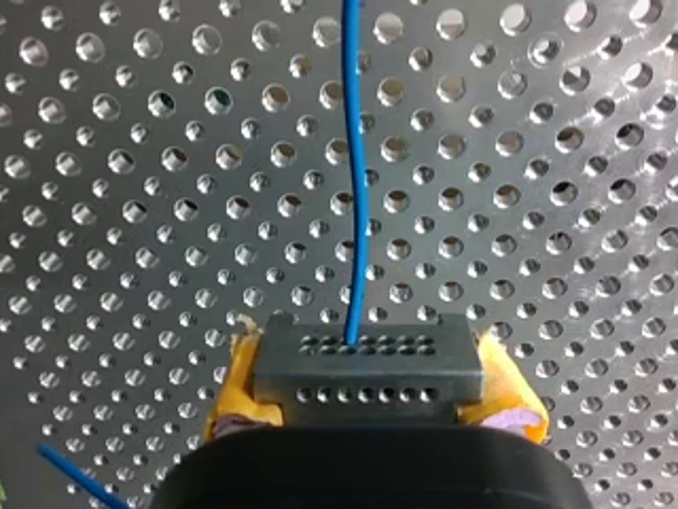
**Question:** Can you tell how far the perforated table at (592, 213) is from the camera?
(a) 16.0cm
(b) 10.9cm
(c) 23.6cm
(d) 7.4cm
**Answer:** c

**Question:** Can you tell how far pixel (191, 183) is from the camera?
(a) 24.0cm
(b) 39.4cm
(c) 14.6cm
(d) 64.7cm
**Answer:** a

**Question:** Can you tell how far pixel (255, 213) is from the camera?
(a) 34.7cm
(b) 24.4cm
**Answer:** b

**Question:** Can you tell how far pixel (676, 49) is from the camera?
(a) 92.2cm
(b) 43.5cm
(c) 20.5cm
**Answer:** c

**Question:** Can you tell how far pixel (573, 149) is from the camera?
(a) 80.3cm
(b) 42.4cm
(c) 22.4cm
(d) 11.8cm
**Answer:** c

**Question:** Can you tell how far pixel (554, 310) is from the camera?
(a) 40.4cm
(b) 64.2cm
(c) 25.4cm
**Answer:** c

